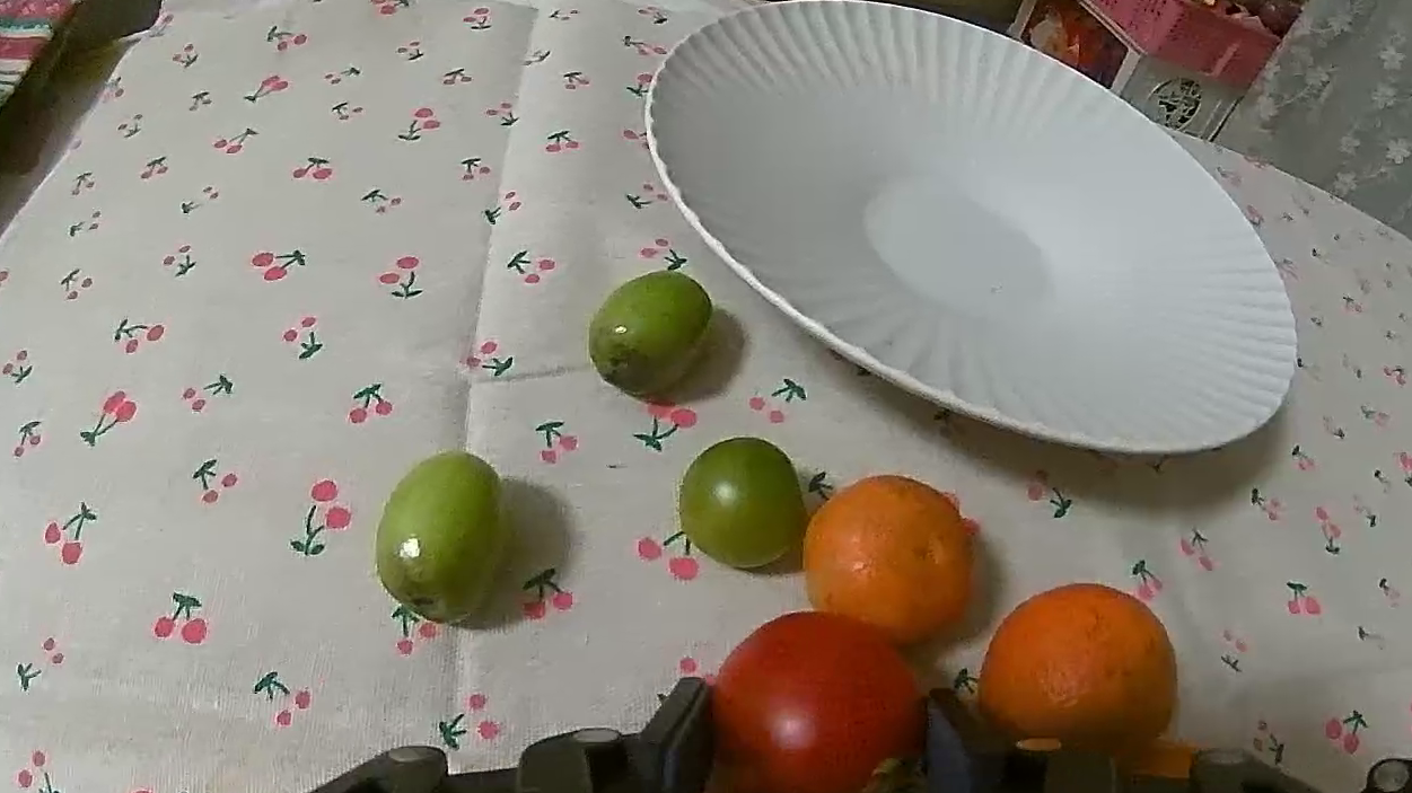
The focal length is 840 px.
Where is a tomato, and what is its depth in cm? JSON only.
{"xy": [815, 715], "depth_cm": 13.2}
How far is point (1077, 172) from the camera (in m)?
0.28
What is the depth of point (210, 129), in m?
0.22
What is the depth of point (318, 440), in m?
0.17
